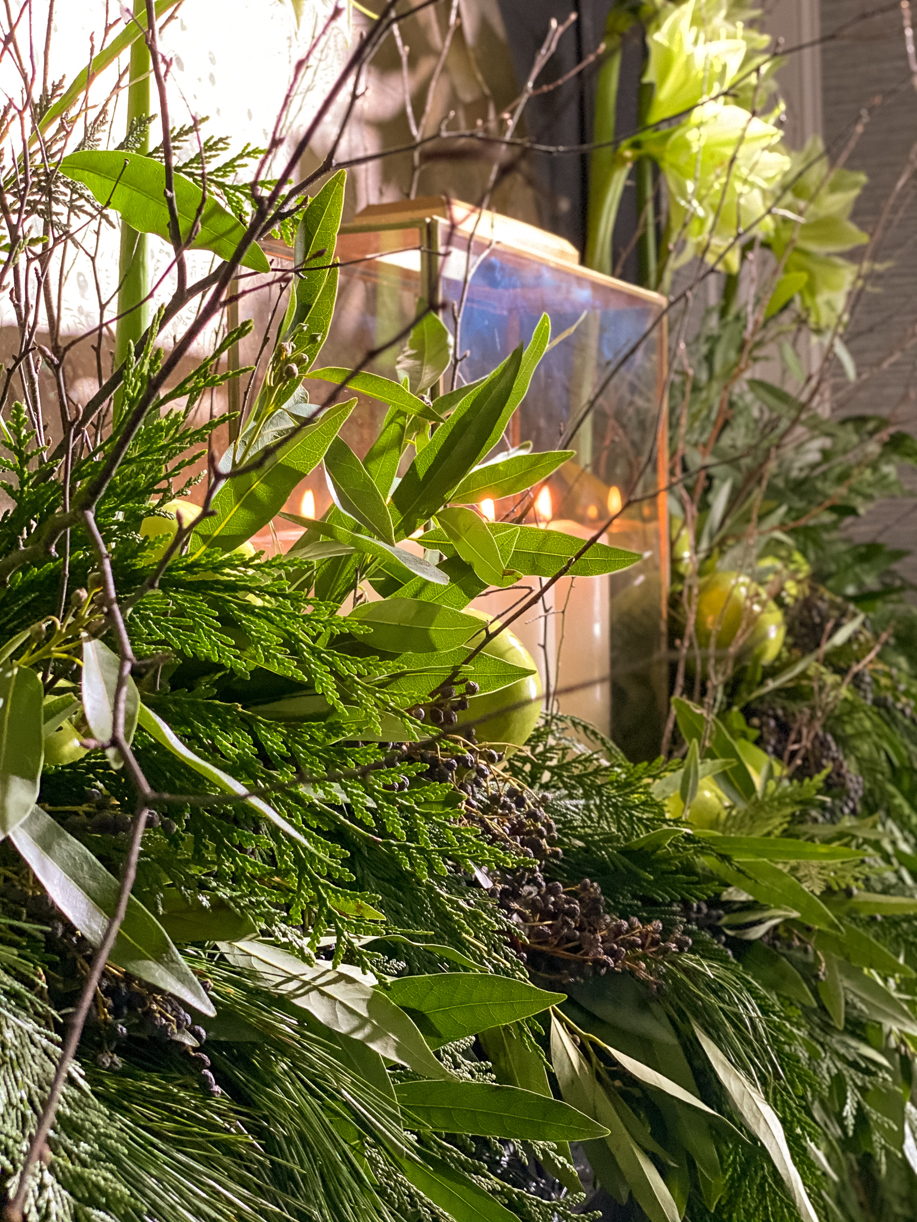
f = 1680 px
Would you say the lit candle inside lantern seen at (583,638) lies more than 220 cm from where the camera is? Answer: no
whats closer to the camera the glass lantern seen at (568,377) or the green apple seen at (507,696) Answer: the green apple
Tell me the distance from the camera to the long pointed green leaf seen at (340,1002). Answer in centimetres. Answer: 71 cm
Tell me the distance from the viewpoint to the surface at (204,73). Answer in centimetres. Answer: 96 cm
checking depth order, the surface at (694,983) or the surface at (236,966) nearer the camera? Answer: the surface at (236,966)
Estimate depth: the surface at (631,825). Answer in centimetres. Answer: 89 cm
